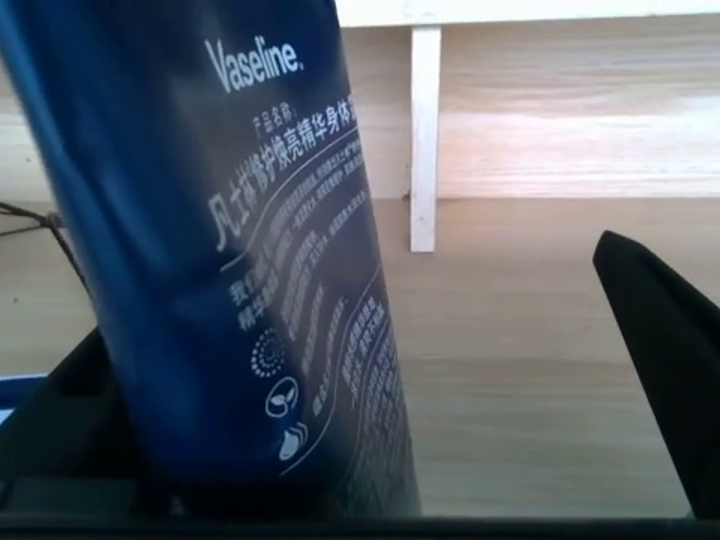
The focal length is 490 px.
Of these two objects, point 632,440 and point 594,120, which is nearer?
point 632,440

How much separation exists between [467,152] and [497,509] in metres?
0.30

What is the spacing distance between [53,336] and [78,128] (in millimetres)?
315

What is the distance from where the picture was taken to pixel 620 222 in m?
0.38

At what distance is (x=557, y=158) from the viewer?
41.1 cm

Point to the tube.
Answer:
(254, 300)

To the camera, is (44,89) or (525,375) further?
(525,375)

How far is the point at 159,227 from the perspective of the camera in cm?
4.9

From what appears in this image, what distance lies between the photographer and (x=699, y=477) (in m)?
0.08

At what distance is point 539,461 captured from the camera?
211 millimetres

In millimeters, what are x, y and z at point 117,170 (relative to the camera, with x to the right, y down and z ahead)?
(-23, -9, 47)

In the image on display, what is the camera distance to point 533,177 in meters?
0.42

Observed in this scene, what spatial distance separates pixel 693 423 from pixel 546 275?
10.18 inches

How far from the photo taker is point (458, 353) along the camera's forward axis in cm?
27.2

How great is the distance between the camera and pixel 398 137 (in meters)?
0.42

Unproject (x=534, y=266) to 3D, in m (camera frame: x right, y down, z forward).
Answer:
(0.122, -0.002, 0.341)

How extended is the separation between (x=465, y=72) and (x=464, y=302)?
7.40 inches

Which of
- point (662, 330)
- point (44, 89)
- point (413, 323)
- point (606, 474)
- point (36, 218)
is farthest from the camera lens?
point (36, 218)
